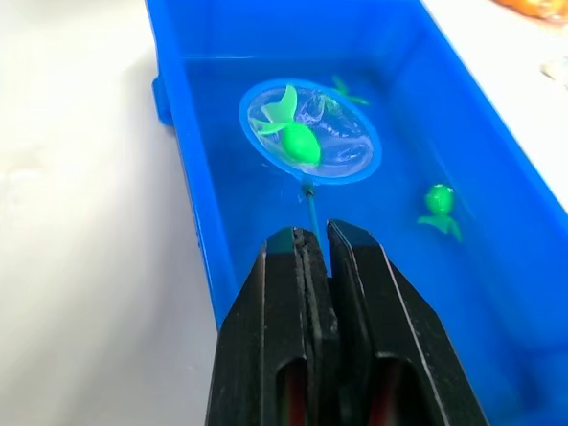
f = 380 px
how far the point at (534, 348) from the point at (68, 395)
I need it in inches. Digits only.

9.3

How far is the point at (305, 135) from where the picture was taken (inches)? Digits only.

7.2

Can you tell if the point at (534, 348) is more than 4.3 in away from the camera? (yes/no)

Yes.

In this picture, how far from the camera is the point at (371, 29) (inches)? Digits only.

10.6

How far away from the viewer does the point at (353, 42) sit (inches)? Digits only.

10.8

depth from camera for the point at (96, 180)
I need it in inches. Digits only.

8.6

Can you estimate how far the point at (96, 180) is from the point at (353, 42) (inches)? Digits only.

8.0

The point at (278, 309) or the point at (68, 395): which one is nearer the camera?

point at (278, 309)

